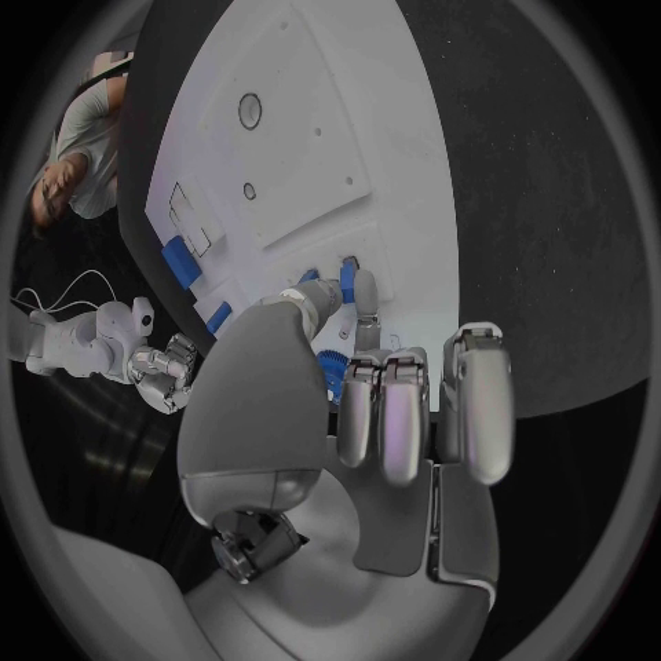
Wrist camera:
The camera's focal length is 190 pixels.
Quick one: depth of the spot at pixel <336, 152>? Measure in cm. ~9.4 cm
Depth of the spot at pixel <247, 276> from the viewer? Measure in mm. ~202 mm
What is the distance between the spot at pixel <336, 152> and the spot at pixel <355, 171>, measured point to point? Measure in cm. ~1.5 cm
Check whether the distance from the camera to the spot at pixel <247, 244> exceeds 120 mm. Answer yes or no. yes
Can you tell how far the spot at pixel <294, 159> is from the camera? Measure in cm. ~10.3 cm
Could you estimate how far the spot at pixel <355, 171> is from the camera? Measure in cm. ~9.8 cm
